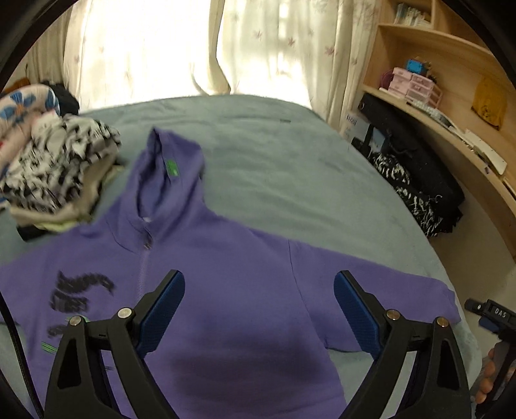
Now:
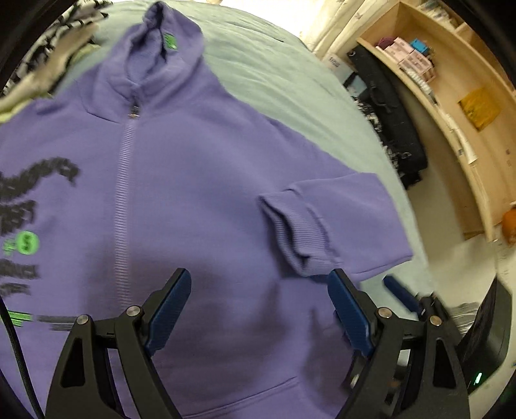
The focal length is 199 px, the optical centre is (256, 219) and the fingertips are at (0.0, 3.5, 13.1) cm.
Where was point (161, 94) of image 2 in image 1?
[163, 229]
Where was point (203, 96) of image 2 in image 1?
[195, 225]
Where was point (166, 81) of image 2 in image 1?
[164, 218]
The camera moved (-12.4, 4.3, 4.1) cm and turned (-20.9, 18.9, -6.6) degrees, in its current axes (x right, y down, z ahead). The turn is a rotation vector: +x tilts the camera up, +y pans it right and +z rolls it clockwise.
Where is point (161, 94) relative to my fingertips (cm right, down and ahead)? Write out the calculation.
In image 1: (163, 229)
Lens distortion: too large to triangulate
Depth ≈ 17.8 cm
Right of the camera ≈ -11.0 cm
Down from the camera ≈ -14.5 cm
Offset = (right, down, depth) - fingertips = (-11.0, -14.5, 17.8) - (0.0, 3.5, 13.1) = (-11.0, -18.0, 4.7) cm
If I closed now, would that point be between the fingertips? no
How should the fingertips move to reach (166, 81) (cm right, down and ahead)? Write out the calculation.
In image 1: (164, 218)
Lens distortion: too large to triangulate
Depth ≈ 17.7 cm
Right of the camera ≈ -10.8 cm
Down from the camera ≈ -16.4 cm
Offset = (right, down, depth) - fingertips = (-10.8, -16.4, 17.7) - (0.0, 3.5, 13.1) = (-10.8, -19.9, 4.6) cm
If I closed now, would that point be between the fingertips? no
